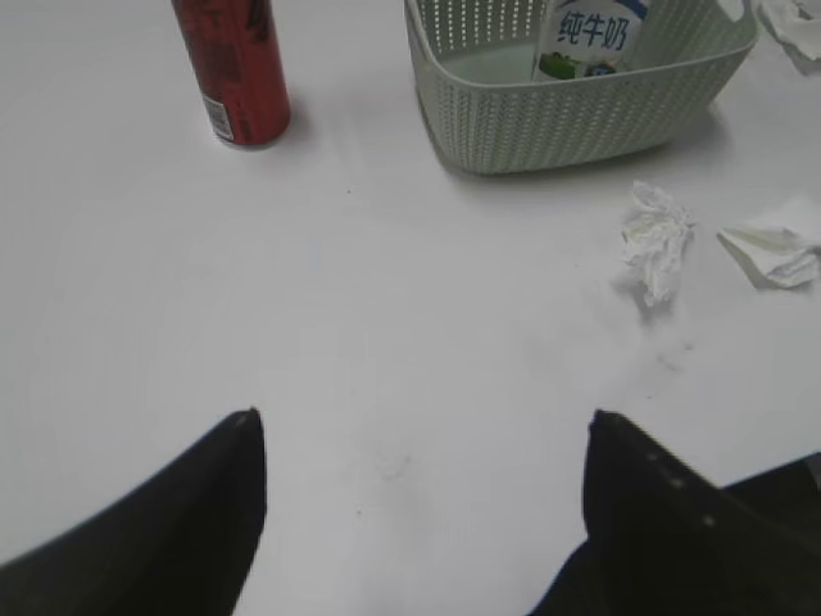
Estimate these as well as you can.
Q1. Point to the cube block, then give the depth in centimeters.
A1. I don't see the cube block anywhere in the frame.

Q2. to point at the milk at 590,32 how must the gripper move in left right and up down
Answer in a sentence.
A2. For a straight-on approach to the milk at 590,32, shift the end effector 11.8 centimetres right and 8.6 centimetres up.

Q3. Camera distance of the basket at 577,109? Answer in a sentence.
A3. The range from the camera to the basket at 577,109 is 38.0 centimetres.

